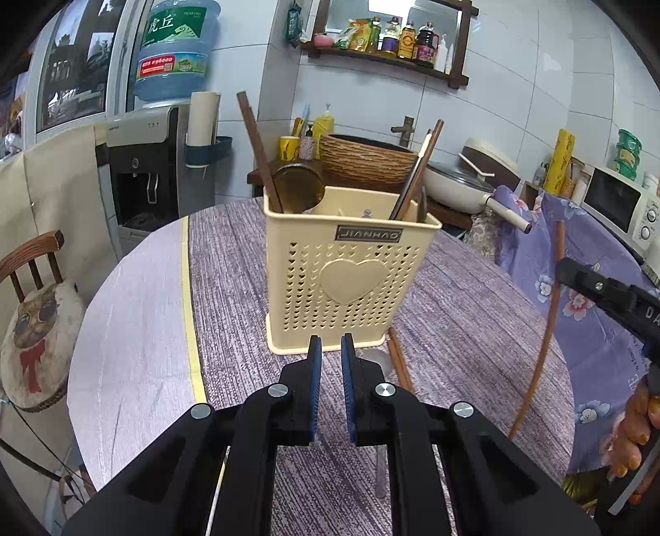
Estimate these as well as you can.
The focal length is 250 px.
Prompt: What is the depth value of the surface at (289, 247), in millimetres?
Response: 172

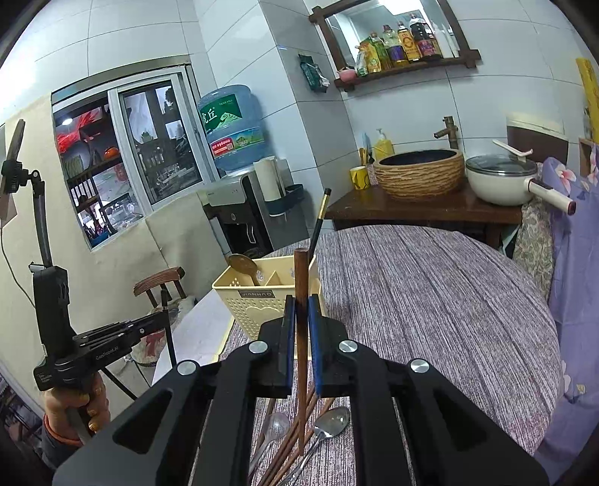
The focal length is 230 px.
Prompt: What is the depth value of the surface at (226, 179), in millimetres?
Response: 962

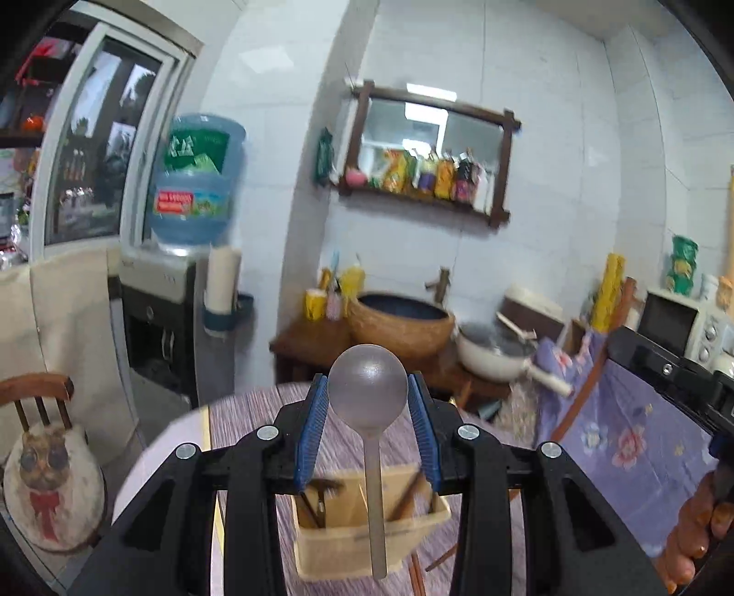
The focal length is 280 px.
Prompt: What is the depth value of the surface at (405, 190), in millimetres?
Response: 1043

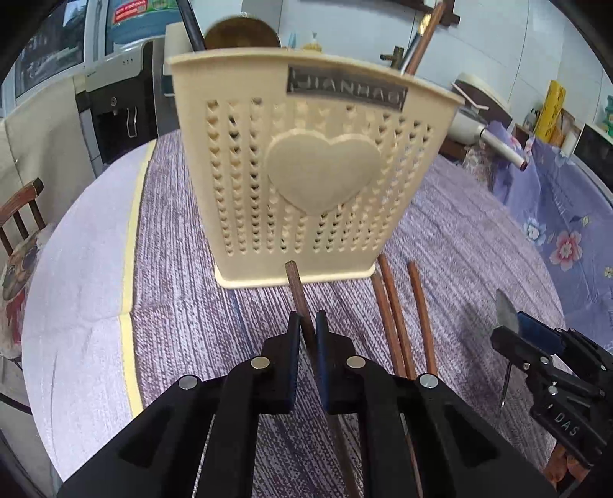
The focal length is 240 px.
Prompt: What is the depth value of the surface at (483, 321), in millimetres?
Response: 176

